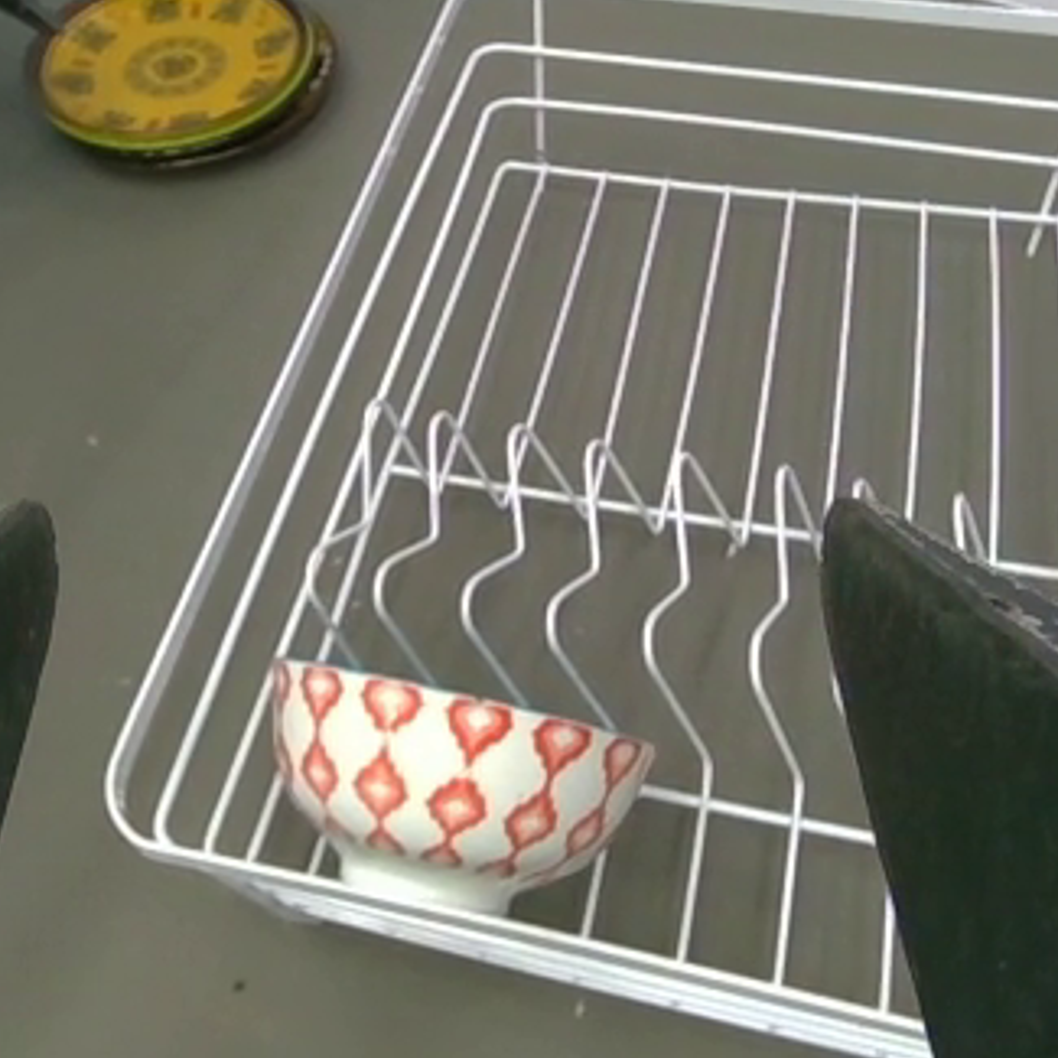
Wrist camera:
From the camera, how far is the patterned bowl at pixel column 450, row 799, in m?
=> 0.328
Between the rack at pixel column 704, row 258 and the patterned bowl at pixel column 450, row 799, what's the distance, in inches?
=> 13.3
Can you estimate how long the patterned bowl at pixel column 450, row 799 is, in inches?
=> 3.7
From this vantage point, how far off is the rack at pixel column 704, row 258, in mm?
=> 603
